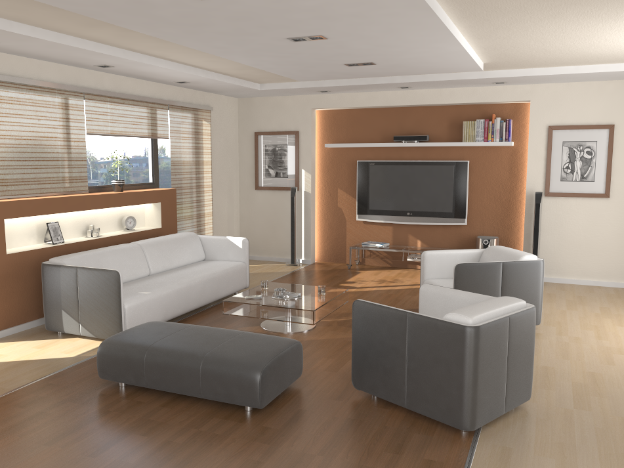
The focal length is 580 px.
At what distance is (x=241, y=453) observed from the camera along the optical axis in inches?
123

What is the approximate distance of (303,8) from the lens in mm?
3651

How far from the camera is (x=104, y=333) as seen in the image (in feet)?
16.2

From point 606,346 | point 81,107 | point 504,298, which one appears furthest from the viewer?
point 81,107

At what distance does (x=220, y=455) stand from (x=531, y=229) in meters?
5.72

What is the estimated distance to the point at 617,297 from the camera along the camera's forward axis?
22.2 ft

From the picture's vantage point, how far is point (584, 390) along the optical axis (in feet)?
13.1

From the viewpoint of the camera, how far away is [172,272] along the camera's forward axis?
6188mm

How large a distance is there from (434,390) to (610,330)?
113 inches

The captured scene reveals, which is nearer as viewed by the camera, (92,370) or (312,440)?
(312,440)

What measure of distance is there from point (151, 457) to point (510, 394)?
212cm

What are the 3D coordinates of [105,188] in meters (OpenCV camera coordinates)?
(-2.39, -0.53, 6.70)

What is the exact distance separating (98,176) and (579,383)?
5.30 meters

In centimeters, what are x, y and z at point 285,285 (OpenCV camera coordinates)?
(-27, 52, 593)

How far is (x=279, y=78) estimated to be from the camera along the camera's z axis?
7394 millimetres

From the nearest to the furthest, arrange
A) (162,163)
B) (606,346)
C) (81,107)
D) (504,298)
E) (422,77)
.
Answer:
1. (504,298)
2. (606,346)
3. (81,107)
4. (422,77)
5. (162,163)

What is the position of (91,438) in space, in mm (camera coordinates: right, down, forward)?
(-1251, 1162, 3279)

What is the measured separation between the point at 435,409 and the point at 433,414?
4 cm

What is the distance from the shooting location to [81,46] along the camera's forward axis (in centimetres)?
493

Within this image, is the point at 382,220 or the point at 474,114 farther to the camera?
the point at 382,220

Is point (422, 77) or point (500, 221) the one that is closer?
point (422, 77)

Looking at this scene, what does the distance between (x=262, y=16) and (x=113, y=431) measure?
2.77 meters

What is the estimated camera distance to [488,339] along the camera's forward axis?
3294 millimetres
